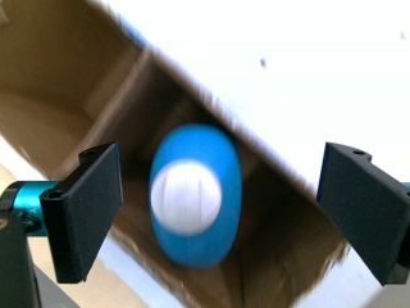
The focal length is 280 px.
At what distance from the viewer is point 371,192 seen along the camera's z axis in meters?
0.08

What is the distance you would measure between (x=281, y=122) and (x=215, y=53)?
0.11 metres

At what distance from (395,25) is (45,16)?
335 millimetres

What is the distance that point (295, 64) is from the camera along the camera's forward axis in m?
0.31

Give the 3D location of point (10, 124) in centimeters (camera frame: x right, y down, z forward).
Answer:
(-13.2, -2.0, 18.3)

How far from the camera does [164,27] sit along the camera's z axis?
12.55 inches

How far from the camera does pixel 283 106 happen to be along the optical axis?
30.8 centimetres

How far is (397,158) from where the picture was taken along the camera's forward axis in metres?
0.30

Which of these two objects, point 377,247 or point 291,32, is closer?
point 377,247

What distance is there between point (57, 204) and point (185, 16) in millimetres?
303

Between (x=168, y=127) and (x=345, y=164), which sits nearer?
(x=345, y=164)

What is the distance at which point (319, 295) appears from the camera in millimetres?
311

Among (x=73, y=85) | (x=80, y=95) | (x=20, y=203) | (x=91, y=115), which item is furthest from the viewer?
(x=91, y=115)

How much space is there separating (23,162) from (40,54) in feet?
0.60

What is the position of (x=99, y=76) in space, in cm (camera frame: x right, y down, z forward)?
(-12.0, -8.8, 31.2)

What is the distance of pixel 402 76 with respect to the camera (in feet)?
0.98

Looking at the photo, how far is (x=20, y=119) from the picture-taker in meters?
0.20
